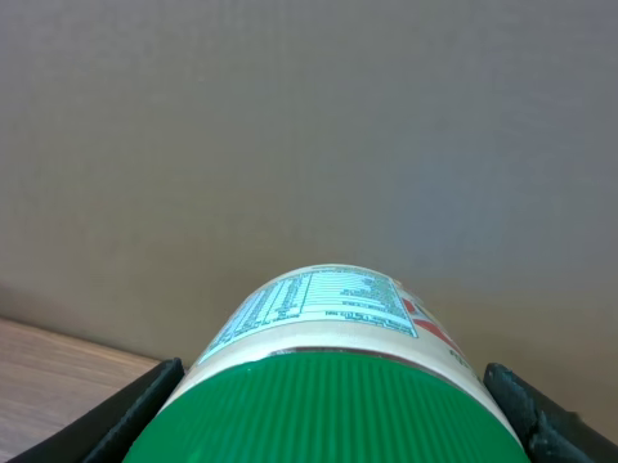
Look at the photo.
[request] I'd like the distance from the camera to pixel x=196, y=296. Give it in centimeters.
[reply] about 31.0cm
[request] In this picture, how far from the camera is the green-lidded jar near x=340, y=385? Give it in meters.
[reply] about 0.059m
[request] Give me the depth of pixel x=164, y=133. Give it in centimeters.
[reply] about 24.1cm
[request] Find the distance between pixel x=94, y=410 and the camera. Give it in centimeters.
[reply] about 7.1cm
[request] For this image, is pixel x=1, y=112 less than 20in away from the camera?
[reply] yes
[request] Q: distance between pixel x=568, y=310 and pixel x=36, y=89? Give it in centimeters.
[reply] about 32.7cm
